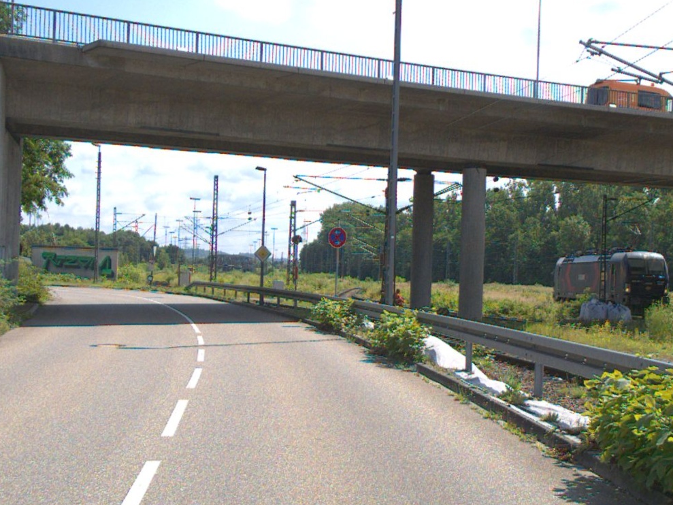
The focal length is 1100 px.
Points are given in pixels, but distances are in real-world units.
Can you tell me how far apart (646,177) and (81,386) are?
4749 centimetres

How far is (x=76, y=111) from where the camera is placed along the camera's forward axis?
36.5 meters

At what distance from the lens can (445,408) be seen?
1269 centimetres

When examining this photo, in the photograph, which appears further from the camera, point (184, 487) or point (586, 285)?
point (586, 285)

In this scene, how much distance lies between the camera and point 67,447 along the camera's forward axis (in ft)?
31.8

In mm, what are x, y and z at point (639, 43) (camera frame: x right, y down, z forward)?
(6383, -4196, 23166)

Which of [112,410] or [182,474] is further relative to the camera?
[112,410]

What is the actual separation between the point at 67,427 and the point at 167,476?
3.12 meters

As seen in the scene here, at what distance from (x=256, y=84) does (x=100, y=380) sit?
22310 mm

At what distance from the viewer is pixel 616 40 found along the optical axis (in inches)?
907

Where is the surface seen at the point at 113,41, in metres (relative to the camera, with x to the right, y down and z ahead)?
(-6.52, -5.88, 32.24)

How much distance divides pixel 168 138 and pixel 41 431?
35744 mm

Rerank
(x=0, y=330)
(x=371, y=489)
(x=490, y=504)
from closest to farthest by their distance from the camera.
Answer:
(x=490, y=504)
(x=371, y=489)
(x=0, y=330)

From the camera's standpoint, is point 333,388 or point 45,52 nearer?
point 333,388

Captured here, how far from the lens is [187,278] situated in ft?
239

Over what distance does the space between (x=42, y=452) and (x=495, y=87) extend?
34504 millimetres

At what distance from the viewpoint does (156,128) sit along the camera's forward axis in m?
38.0

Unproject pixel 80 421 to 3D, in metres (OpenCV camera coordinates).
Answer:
(-2.65, 1.67, 11.38)

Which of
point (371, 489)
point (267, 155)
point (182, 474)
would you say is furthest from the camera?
point (267, 155)

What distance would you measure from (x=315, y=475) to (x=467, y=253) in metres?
37.9

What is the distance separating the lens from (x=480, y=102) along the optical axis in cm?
4140

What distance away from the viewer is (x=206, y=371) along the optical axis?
55.8 feet

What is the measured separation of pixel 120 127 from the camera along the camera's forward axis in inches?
1477
